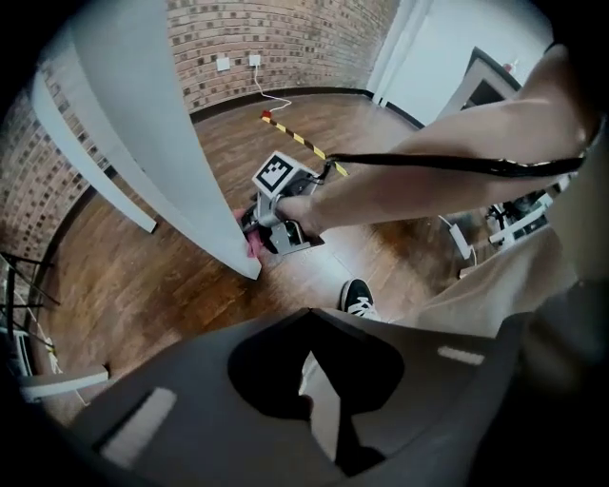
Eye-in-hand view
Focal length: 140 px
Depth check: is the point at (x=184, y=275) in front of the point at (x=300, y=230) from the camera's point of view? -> no
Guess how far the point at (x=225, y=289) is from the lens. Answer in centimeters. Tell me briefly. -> The point at (x=225, y=289) sits about 41.0 cm away.
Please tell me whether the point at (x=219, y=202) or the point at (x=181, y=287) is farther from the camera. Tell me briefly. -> That's the point at (x=181, y=287).
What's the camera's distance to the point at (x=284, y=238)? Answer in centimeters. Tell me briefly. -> Depth: 21.6 cm.
